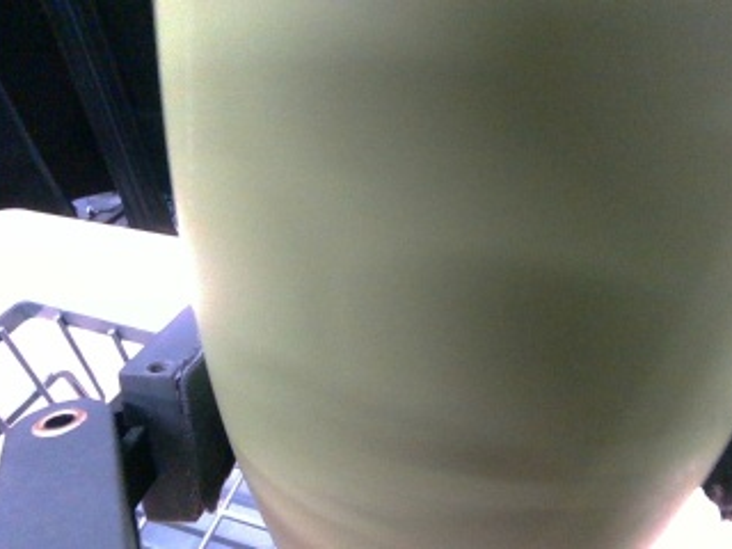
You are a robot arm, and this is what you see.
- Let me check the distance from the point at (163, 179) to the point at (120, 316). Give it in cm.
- Approximately 119.4 centimetres.
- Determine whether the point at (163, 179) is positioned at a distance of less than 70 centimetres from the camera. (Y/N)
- N.
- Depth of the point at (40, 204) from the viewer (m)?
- Approximately 1.225 metres.
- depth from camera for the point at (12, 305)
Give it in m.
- Approximately 0.215 metres.
